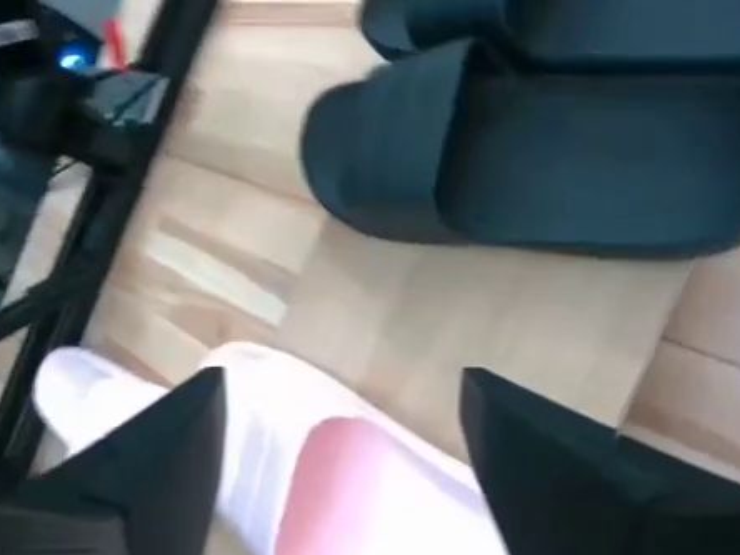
- range to the pale pink slide seen at (354, 509) from gripper tips: 225 millimeters.
- the strap seen at (410, 92) in-plane gripper correction: 41 millimeters to the right; 55 millimeters up.
- the strap seen at (410, 92) depth: 264 millimeters.
